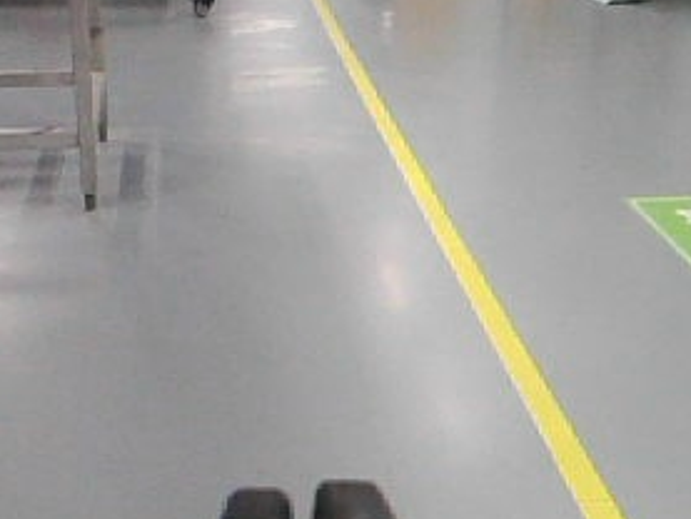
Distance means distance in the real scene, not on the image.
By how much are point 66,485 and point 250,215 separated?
3.796 feet

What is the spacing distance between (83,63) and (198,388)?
1019 millimetres

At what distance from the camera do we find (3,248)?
265.7 cm

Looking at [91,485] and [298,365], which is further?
[298,365]

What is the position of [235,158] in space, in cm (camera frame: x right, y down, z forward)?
(-28.8, -26.8, 325.5)

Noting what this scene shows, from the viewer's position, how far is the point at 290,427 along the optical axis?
1985 mm

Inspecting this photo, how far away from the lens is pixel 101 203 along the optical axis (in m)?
2.920

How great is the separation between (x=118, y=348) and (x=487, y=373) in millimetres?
666

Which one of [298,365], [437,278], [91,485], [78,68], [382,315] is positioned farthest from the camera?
[78,68]

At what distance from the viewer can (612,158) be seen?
3.344 meters

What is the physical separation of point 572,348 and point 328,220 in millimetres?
769

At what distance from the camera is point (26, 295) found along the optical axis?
2.437 metres

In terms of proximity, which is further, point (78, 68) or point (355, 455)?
point (78, 68)

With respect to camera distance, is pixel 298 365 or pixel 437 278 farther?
pixel 437 278

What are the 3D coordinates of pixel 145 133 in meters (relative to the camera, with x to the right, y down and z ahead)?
(-0.558, -0.354, 3.450)

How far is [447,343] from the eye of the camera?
2284 millimetres

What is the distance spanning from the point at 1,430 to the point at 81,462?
0.170 meters

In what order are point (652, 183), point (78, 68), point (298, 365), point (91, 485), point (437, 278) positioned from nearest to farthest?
point (91, 485) < point (298, 365) < point (437, 278) < point (78, 68) < point (652, 183)

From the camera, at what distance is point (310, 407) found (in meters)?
2.048

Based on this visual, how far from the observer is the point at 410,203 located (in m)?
2.979

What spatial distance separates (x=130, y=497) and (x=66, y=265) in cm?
89.0

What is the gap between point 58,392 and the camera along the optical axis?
6.796ft

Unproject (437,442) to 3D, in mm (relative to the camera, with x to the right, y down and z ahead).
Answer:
(147, 290, 1956)
